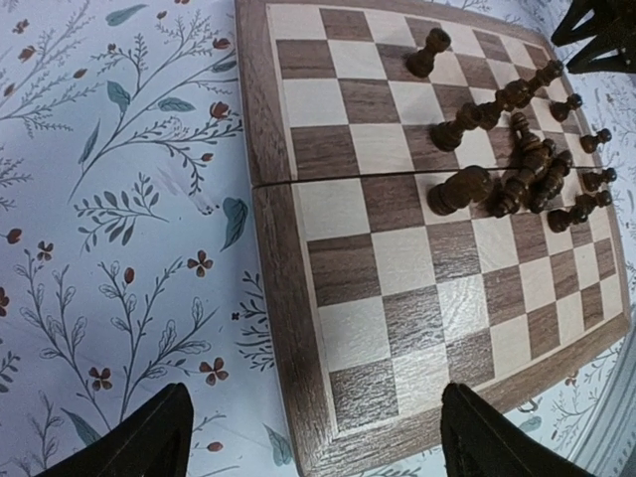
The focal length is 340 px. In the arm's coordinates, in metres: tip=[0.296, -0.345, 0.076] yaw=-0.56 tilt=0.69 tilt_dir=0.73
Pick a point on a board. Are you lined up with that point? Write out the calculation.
Board: pixel (286, 328)
Spot straight below the gripper: (293, 376)
Gap right in the picture ~ -0.004 m
Gap up in the picture ~ 0.021 m
Picture right, in the arm's axes = (cos(yaw), sin(yaw)) = (cos(-0.56), sin(-0.56)) = (0.847, -0.531)
Picture up, in the arm's axes = (-sin(yaw), cos(yaw)) = (0.531, 0.847)
Move = gap right * picture right + gap up * picture up = -0.004 * (0.847, -0.531) + 0.021 * (0.531, 0.847) = (0.008, 0.020) m
Goal = tip + move = (0.296, -0.345) + (0.008, 0.020) = (0.304, -0.325) m
Length of the move = sqrt(0.008**2 + 0.020**2) = 0.022 m
Lined up (within 0.02 m)? 0.022 >= 0.02, so no
